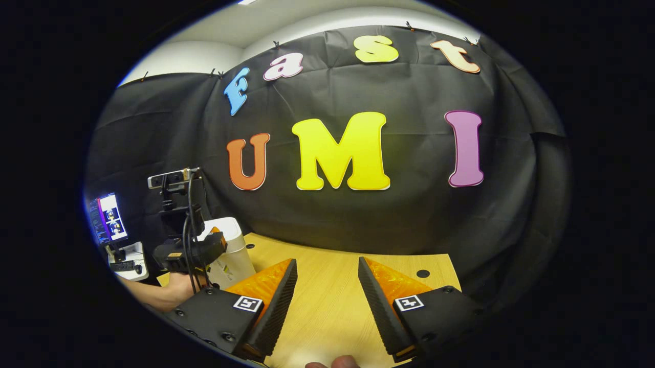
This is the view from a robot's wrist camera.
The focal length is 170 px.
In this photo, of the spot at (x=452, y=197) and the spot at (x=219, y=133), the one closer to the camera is the spot at (x=452, y=197).
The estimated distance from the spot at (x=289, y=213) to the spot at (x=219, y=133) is 0.726 m.
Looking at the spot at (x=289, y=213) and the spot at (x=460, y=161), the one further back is the spot at (x=289, y=213).
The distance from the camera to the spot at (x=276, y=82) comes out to 0.608 m.
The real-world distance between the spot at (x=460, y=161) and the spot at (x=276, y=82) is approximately 0.889 m.
